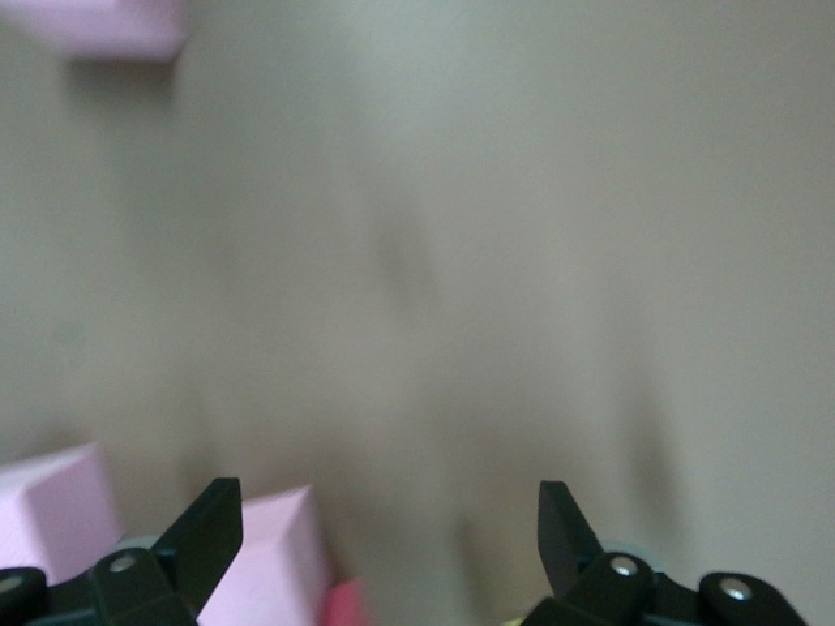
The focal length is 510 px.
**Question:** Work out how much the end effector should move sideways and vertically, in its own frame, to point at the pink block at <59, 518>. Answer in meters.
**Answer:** 0.186 m to the left, then 0.055 m down

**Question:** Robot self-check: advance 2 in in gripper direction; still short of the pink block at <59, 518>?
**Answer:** yes

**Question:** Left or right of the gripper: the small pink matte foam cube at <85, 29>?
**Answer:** left

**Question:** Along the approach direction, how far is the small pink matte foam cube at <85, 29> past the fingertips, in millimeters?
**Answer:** 99 mm

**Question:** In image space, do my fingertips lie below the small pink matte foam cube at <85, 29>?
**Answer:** yes

